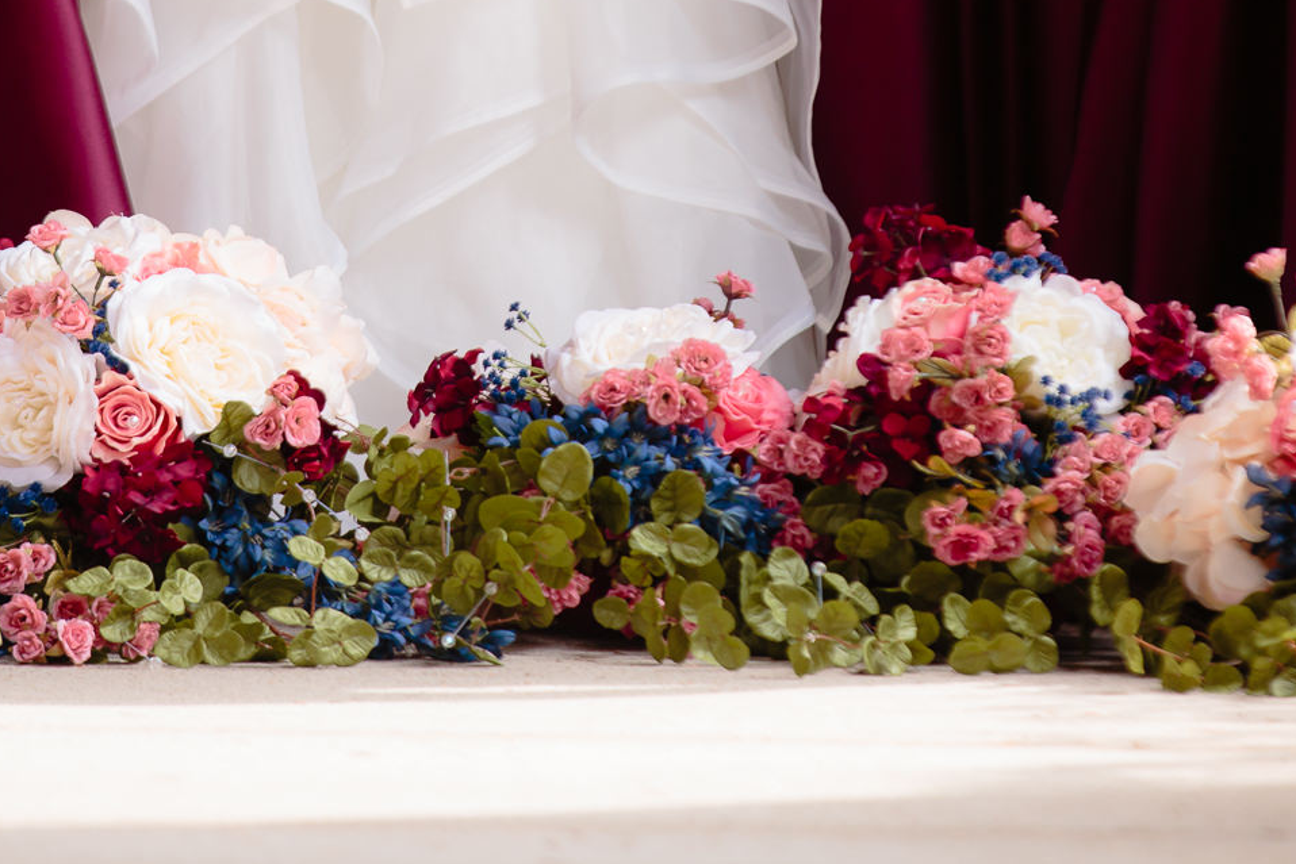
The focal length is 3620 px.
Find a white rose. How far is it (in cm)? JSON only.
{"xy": [1207, 495], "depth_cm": 228.7}
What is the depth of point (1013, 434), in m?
2.385
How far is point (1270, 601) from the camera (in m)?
2.275
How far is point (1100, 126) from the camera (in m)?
2.858
